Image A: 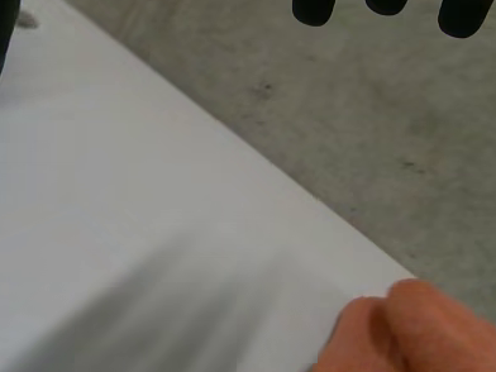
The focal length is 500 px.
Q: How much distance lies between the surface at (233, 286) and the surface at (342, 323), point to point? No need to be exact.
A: Roughly 9 centimetres.
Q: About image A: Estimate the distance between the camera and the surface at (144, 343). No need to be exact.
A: Roughly 29 centimetres.
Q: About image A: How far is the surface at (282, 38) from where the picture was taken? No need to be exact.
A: Roughly 62 centimetres.
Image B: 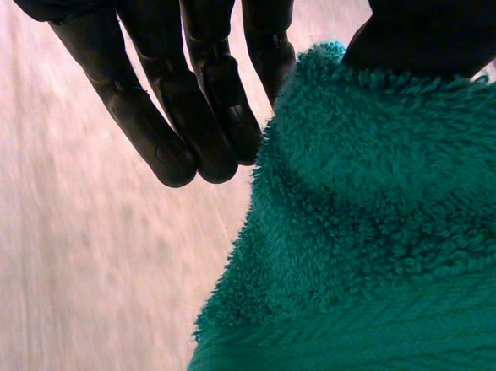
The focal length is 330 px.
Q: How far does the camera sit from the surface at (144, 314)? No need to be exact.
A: Roughly 56 centimetres.
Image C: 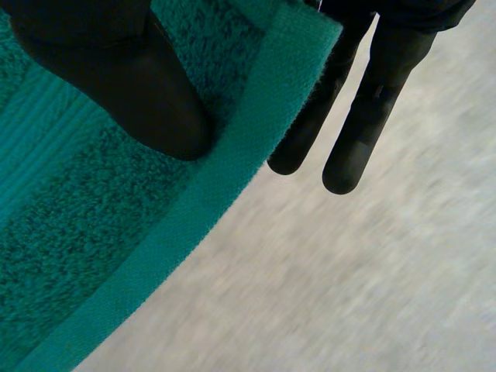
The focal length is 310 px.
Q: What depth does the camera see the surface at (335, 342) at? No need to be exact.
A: Roughly 56 centimetres.
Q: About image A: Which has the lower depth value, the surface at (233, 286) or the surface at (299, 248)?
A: The surface at (233, 286).
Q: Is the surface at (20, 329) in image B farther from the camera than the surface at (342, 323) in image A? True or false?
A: True.
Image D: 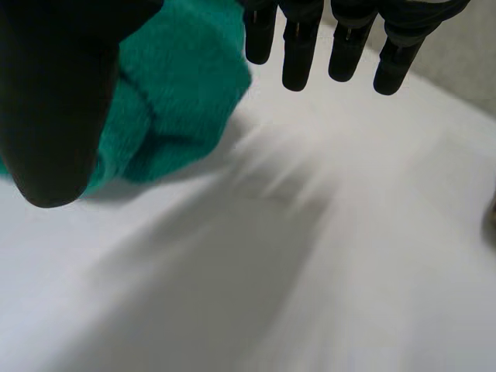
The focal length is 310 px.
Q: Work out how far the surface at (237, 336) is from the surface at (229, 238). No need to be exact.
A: Roughly 6 centimetres.
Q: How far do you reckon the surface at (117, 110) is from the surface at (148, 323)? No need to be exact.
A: Roughly 12 centimetres.
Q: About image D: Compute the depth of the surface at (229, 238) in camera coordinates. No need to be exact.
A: Roughly 21 centimetres.
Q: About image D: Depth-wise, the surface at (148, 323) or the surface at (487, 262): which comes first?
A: The surface at (148, 323).
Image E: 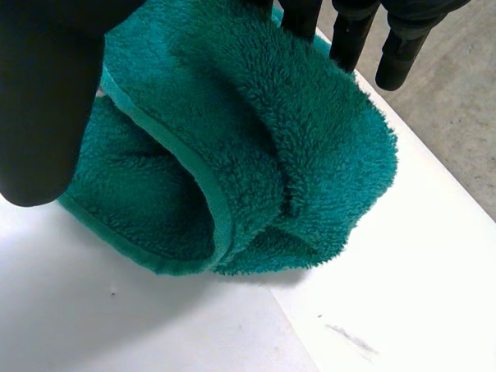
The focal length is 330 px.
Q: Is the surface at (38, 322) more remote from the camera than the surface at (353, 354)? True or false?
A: False.
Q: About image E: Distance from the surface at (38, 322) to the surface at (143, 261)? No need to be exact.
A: Roughly 4 centimetres.
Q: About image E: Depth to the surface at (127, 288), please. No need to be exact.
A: Roughly 14 centimetres.
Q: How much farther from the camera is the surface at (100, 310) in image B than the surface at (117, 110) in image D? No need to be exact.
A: 36 centimetres.
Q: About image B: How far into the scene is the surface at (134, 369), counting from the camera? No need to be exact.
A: Roughly 53 centimetres.
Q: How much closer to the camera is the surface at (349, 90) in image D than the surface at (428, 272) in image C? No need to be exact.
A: 15 centimetres.
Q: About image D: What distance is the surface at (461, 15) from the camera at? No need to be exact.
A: Roughly 50 centimetres.
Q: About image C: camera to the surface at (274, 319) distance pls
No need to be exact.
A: Roughly 55 centimetres.
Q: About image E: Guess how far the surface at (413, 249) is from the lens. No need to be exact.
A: Roughly 30 centimetres.
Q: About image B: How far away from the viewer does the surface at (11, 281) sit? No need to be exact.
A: Roughly 48 centimetres.
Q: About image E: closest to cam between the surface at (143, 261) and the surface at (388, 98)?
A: The surface at (143, 261).
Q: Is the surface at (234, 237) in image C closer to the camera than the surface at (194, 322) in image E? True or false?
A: False.
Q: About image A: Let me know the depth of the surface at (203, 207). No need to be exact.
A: Roughly 46 centimetres.
